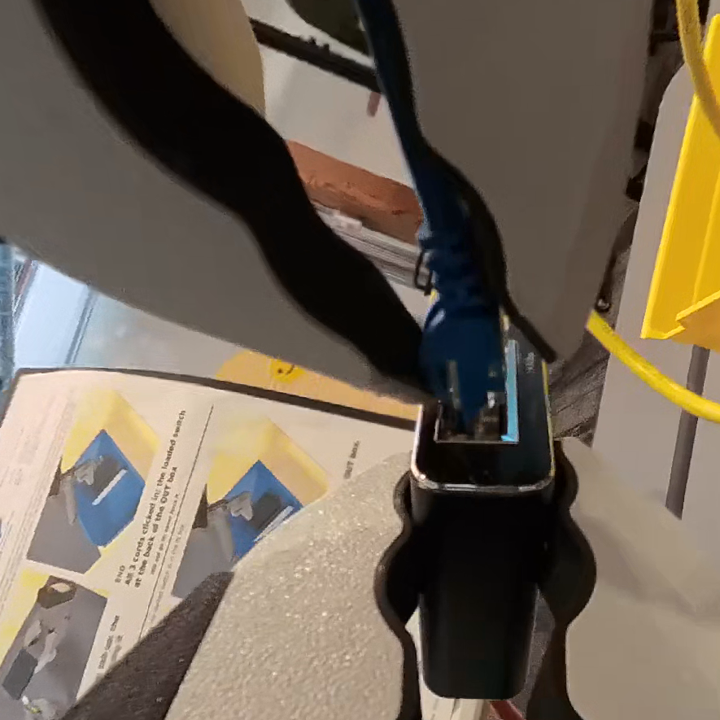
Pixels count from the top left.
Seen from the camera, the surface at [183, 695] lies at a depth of 7.3 cm.
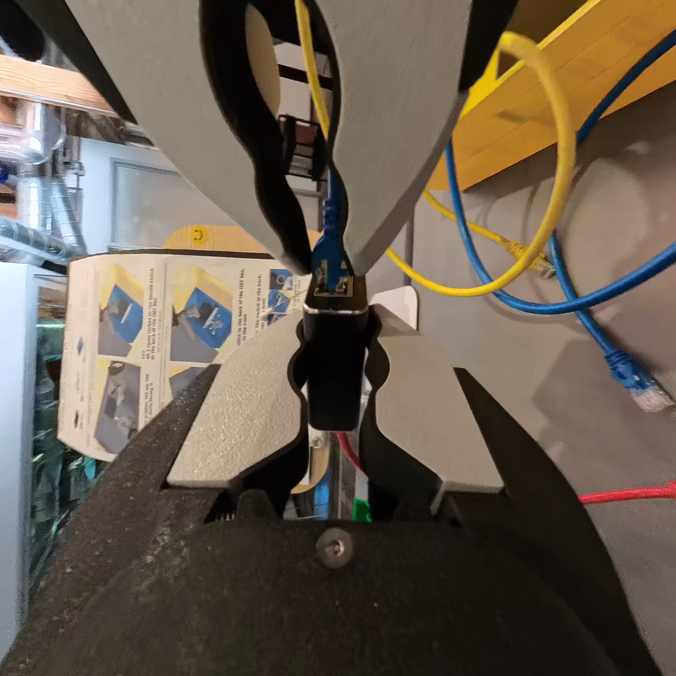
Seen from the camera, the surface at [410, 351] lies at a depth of 10.1 cm.
